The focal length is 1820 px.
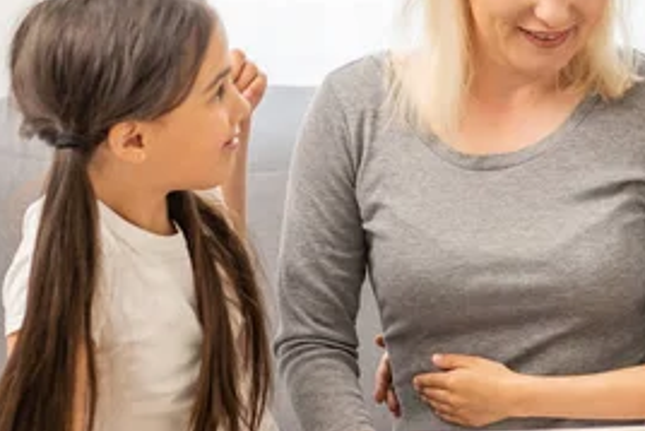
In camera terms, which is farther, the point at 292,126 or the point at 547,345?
the point at 292,126

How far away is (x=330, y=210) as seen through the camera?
189cm

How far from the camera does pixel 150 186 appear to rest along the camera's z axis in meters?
1.72

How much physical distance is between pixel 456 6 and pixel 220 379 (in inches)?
17.2

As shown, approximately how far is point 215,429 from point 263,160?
697 mm

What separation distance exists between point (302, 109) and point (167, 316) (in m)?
0.75

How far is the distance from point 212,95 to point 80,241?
187mm

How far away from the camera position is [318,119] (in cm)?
191

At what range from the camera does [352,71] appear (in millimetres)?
1938

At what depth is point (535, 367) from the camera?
5.92ft

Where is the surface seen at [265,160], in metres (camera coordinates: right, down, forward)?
(-0.07, -0.07, 2.38)

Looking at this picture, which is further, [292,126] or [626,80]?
[292,126]

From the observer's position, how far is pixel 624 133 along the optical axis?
1824mm

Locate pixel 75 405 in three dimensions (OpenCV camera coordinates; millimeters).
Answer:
(-219, 170, 1649)

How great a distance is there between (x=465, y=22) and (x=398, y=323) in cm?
31

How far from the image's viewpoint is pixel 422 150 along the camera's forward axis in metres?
1.86

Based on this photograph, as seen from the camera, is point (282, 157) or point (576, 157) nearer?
point (576, 157)

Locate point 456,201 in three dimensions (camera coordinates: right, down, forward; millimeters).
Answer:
(134, -14, 1826)

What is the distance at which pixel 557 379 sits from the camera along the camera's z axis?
1.73m

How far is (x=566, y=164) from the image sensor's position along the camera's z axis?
1.82m

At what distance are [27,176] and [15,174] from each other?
0.07 ft
